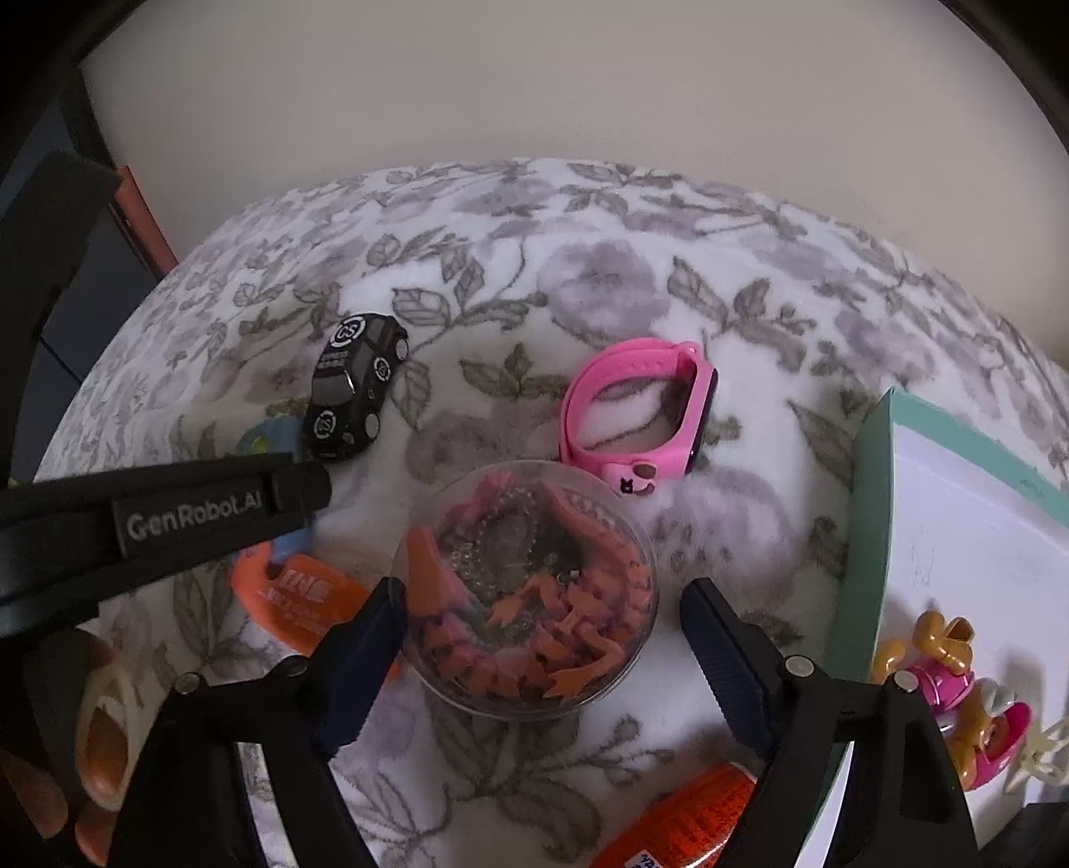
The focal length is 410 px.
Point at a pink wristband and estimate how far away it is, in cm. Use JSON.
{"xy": [643, 356], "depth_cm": 14.8}
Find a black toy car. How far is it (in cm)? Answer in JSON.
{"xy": [358, 362], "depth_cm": 15.4}
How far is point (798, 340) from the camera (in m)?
0.158
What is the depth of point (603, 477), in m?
0.129
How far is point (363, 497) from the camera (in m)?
0.148
